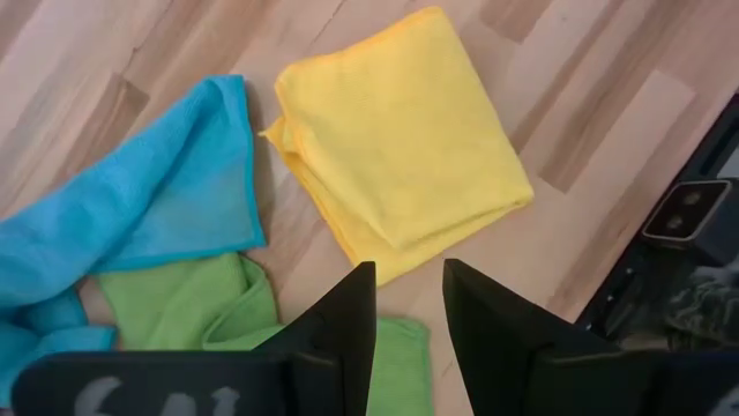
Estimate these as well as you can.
Turning the picture 90 degrees clockwise into portrait, which half would hold the green towel at (x=193, y=304), the bottom or top? Answer: Top
If this photo were mirrored side-to-side, on which side of centre would the green towel at (x=193, y=304) be: right or left? Answer: Right
